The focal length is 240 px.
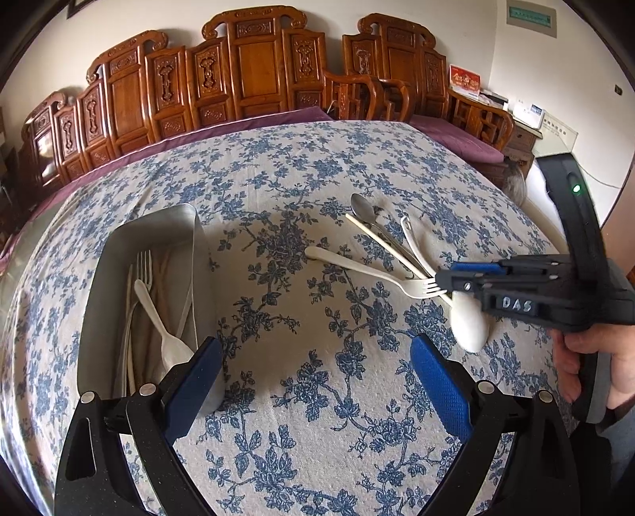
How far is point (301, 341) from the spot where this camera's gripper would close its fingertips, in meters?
0.07

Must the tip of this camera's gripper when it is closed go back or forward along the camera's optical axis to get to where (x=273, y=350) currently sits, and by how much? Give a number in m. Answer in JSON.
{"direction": "forward", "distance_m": 0.059}

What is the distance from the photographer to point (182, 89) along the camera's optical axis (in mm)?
803

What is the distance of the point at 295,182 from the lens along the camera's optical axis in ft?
1.16

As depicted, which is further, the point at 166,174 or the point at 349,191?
the point at 166,174

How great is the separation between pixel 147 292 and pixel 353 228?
0.797ft

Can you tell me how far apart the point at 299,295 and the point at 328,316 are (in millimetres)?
33

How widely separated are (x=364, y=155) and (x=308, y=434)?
1.469 feet

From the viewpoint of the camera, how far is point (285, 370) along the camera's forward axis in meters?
0.18

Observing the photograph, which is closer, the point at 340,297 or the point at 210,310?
the point at 210,310

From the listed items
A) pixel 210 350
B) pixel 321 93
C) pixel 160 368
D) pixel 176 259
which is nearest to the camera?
pixel 210 350

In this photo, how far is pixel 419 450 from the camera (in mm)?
134

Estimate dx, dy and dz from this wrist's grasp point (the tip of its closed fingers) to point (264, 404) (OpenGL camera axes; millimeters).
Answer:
(-39, -66, -30)

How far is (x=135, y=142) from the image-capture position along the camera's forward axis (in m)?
0.87

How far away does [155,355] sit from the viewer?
178 millimetres

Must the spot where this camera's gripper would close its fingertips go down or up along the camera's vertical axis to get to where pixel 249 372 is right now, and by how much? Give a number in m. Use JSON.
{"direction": "down", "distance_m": 0.047}

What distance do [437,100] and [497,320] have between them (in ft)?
5.05

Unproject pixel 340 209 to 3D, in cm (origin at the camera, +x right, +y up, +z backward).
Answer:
(3.1, 7.9, -31.0)

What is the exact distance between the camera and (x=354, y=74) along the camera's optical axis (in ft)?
3.17

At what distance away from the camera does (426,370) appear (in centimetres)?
9.3

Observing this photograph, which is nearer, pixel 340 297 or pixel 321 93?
pixel 340 297

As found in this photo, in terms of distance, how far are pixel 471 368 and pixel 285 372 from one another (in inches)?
6.43

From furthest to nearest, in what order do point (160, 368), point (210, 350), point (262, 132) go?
point (262, 132)
point (160, 368)
point (210, 350)

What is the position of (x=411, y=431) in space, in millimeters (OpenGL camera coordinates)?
(71, -122, -145)

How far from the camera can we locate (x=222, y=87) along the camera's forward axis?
2.839 feet

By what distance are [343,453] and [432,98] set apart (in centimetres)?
167.6

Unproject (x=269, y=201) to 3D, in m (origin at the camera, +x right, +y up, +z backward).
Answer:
(-0.065, 0.094, -0.320)
